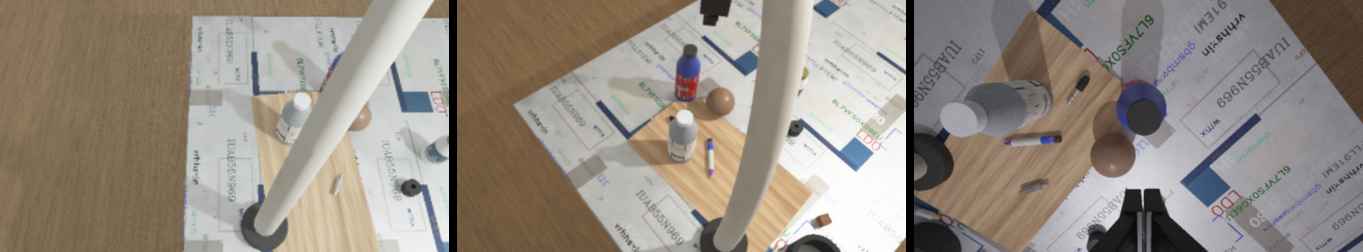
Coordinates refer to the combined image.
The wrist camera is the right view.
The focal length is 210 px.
* **up-down alignment to the bottle at pixel x=1141, y=110, tool frame:** up 4 cm
* **lateral correction for the marker at pixel x=1034, y=140:** left
* **the gear at pixel x=1093, y=239 lateral offset from the gripper axis:** left 7 cm
